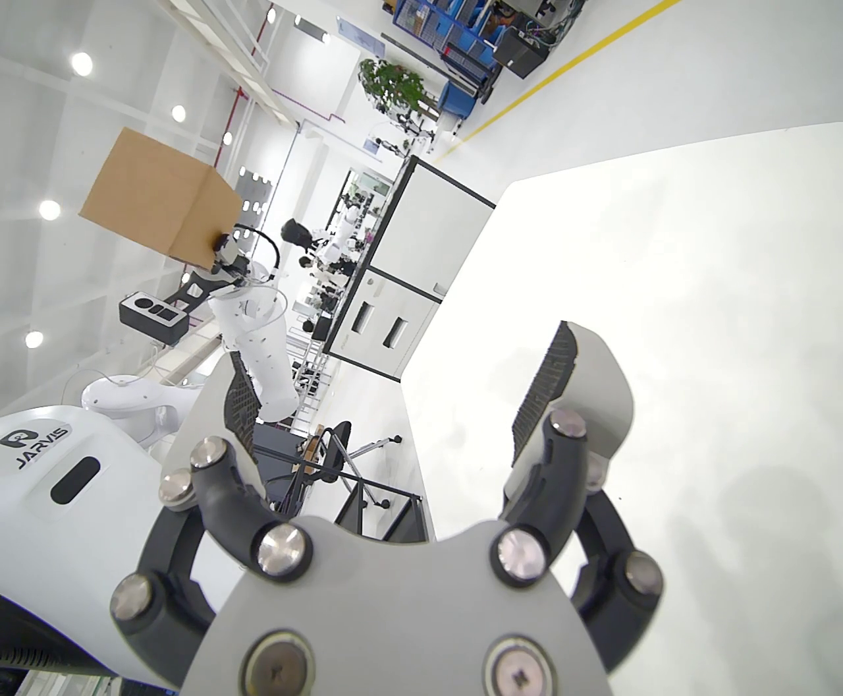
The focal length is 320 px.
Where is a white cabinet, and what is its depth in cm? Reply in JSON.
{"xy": [388, 311], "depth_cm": 111.0}
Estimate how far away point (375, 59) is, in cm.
451.0
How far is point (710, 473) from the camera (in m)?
0.203
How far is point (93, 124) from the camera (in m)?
3.047
